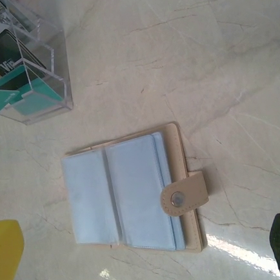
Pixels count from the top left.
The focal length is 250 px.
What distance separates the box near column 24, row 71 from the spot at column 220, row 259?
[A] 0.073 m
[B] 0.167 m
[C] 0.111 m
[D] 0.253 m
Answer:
[D] 0.253 m
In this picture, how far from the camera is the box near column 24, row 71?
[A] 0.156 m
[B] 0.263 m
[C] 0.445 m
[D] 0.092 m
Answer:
[B] 0.263 m
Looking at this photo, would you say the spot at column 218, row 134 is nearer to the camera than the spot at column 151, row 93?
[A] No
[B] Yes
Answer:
[B] Yes
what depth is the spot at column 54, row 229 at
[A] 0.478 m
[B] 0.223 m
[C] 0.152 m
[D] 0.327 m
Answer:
[D] 0.327 m
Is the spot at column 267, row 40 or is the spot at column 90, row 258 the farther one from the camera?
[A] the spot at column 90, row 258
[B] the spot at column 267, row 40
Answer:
[A] the spot at column 90, row 258
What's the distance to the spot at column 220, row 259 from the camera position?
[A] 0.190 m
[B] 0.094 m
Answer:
[A] 0.190 m
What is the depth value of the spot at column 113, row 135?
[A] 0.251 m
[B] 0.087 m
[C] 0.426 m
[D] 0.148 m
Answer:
[A] 0.251 m
